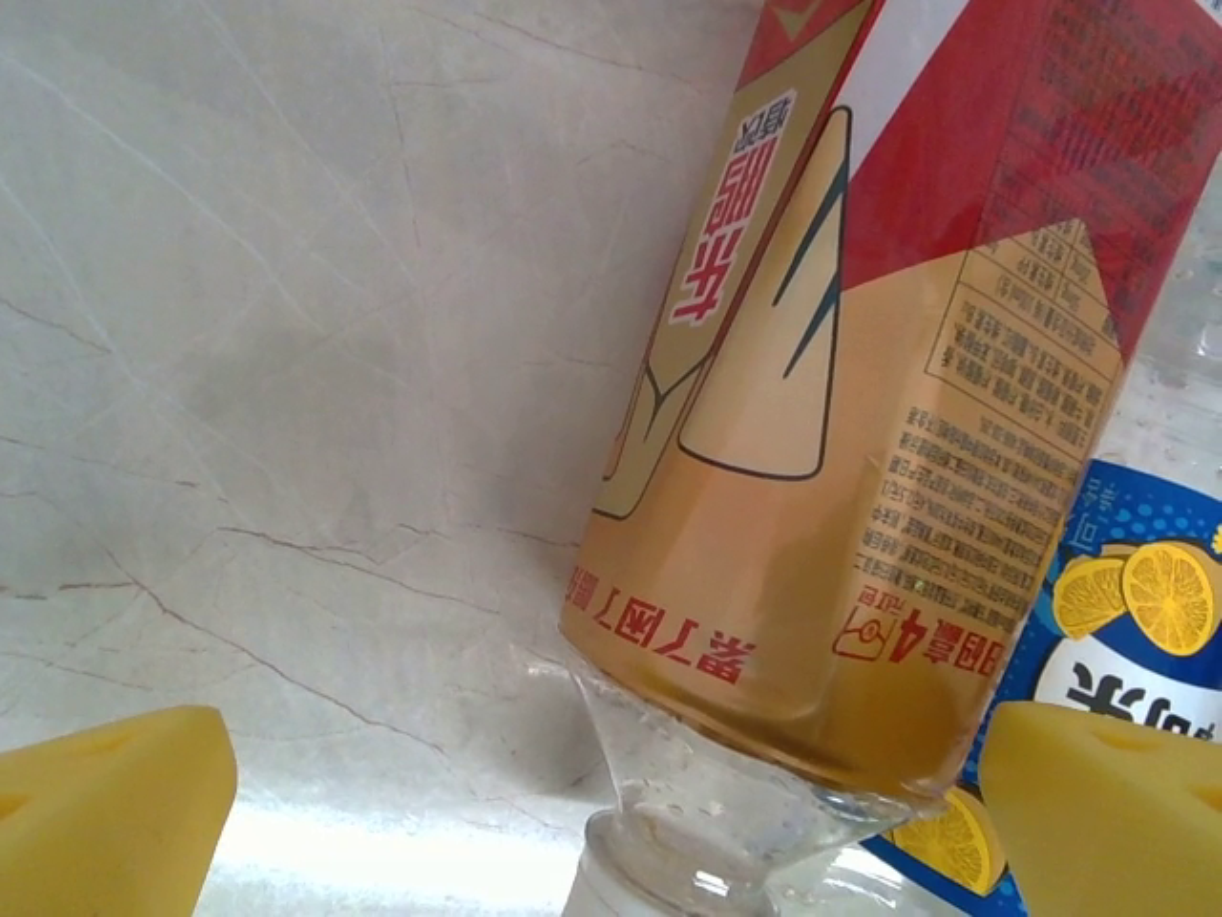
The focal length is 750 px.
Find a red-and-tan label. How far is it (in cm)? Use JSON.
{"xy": [860, 383], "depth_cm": 9.2}
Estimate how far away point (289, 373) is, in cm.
12.3
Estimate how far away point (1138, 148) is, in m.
0.098
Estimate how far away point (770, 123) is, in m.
0.113
